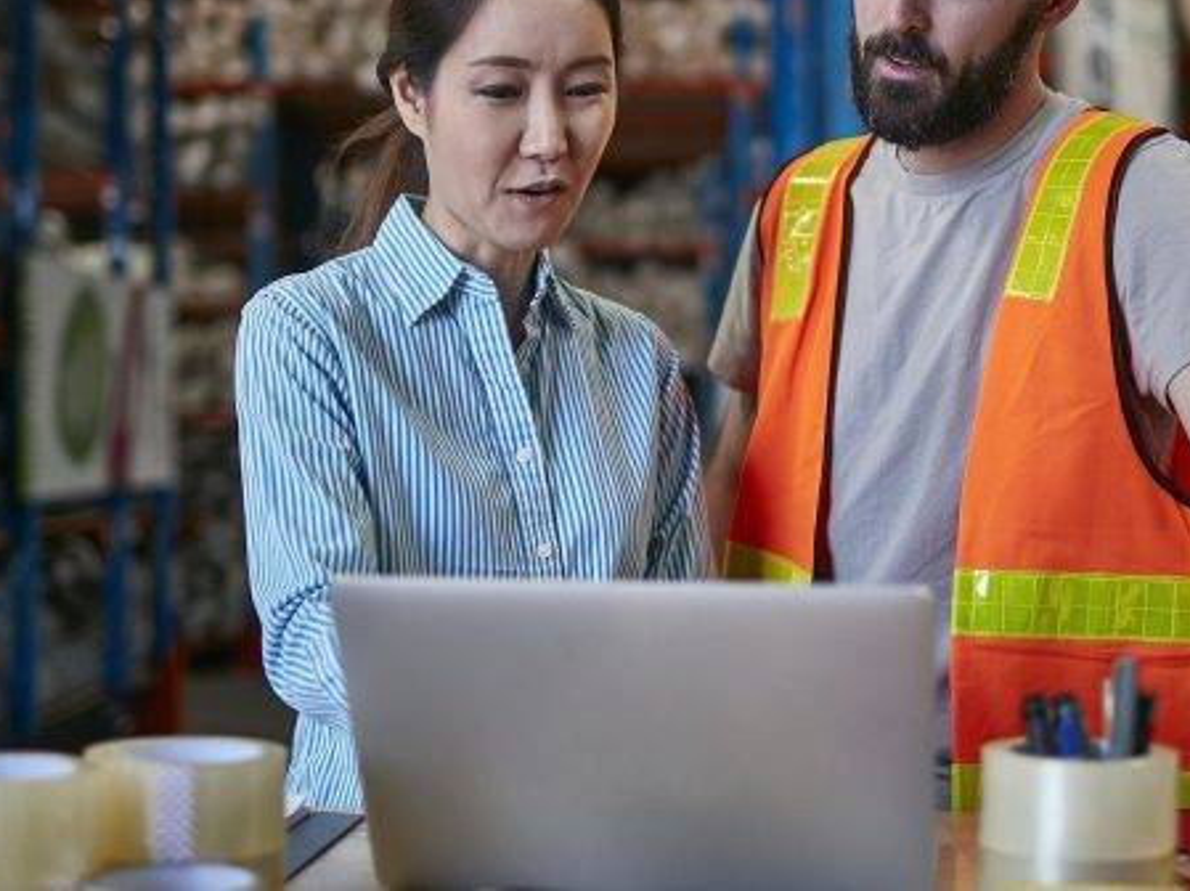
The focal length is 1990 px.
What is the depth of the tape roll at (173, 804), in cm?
107.2
